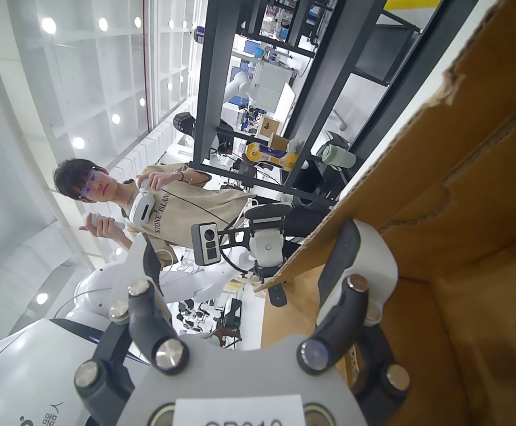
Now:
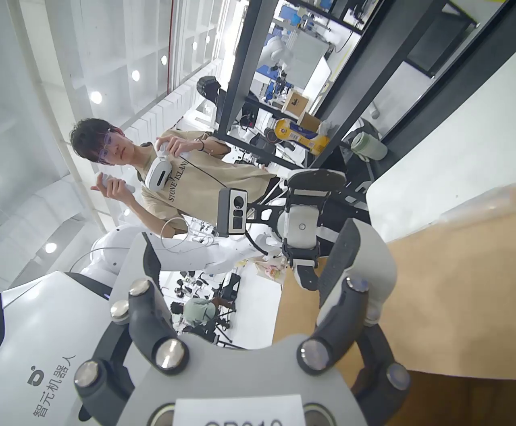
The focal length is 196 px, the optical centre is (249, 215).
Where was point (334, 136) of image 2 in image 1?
[301, 153]
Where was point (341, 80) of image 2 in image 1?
[302, 100]
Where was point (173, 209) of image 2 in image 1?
[160, 240]
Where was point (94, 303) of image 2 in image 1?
[81, 348]
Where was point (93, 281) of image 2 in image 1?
[79, 325]
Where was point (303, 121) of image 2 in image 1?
[272, 142]
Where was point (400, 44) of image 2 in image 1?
[342, 63]
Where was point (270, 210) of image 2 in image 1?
[242, 233]
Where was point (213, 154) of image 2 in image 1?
[193, 183]
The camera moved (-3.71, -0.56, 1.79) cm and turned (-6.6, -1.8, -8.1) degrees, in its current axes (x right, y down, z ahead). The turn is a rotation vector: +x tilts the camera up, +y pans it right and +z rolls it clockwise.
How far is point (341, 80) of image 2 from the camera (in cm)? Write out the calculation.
Same point in image 1: (302, 100)
Lens distortion: too large to triangulate
Estimated depth ≈ 69.0 cm
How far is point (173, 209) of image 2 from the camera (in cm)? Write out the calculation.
Same point in image 1: (160, 240)
Lens distortion: small
Without the rotation = (160, 240) rotated by (6.6, 1.8, 8.1) degrees = (167, 205)
Disparity in x = 167 - 173 = -6 px, too small to triangulate
Estimated depth ≈ 89.9 cm
